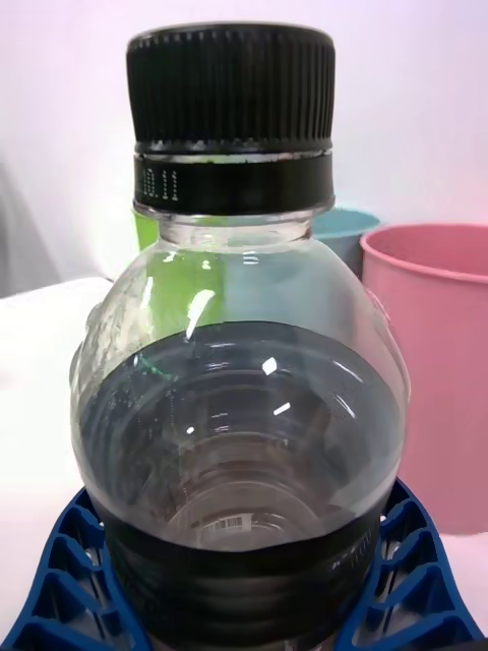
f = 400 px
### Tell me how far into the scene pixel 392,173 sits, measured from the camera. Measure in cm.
About 40.1 cm

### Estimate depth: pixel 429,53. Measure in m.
About 0.347 m

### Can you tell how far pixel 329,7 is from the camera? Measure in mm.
About 393 mm

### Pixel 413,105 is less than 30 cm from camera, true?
No

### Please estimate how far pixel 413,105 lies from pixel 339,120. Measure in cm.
About 7.9 cm

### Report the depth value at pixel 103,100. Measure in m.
About 0.701 m

